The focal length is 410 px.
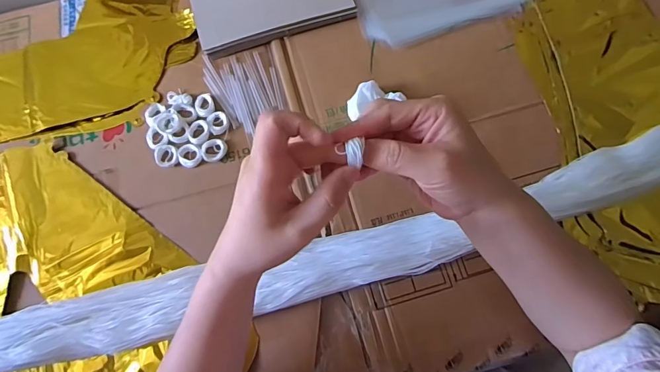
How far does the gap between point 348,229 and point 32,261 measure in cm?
34.0

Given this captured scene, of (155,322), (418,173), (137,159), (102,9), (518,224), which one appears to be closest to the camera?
(418,173)

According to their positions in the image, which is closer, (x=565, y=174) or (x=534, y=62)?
(x=565, y=174)

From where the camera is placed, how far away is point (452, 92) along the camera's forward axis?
0.490 meters

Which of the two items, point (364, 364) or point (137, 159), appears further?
point (137, 159)

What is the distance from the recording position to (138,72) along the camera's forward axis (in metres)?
0.516

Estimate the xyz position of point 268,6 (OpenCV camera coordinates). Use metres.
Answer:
(-0.077, -0.226, 0.523)

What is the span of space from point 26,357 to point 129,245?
13.5 cm

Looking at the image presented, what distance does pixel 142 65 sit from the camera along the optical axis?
519 mm

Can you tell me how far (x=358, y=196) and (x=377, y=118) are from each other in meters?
0.209

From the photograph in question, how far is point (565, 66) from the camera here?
494 mm

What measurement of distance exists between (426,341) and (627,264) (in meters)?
0.227

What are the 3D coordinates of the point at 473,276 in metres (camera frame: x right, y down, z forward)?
(0.150, 0.095, 0.435)

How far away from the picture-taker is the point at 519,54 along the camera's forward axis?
51.1 cm

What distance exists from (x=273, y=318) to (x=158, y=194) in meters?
0.189

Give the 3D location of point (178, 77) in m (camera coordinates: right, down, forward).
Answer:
(-0.188, -0.135, 0.514)

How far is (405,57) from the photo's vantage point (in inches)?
19.91

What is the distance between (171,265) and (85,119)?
216mm

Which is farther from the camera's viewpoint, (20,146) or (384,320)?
(20,146)

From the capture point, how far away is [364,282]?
1.400 ft

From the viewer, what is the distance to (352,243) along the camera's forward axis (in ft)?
1.432

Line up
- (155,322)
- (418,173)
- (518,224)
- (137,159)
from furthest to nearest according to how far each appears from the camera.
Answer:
(137,159), (155,322), (518,224), (418,173)

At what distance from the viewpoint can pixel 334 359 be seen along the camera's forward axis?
0.420m
